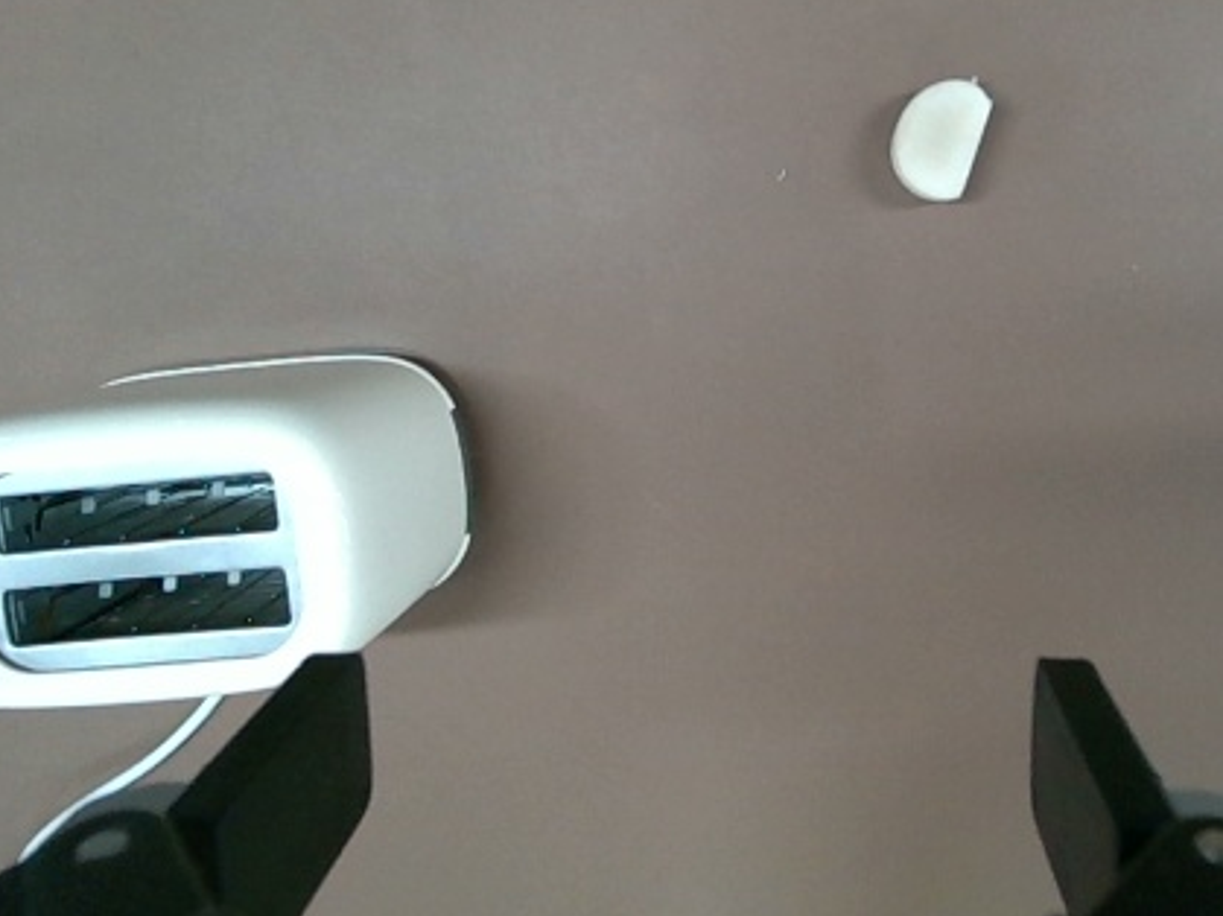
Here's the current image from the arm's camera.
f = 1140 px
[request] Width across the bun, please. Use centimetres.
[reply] Around 4.4 cm across.
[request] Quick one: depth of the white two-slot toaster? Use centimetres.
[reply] Roughly 52.1 cm from the viewpoint.
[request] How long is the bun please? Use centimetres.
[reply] I'd put the bun at 6.4 cm.
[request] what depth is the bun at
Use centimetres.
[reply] Approximately 59.4 cm.
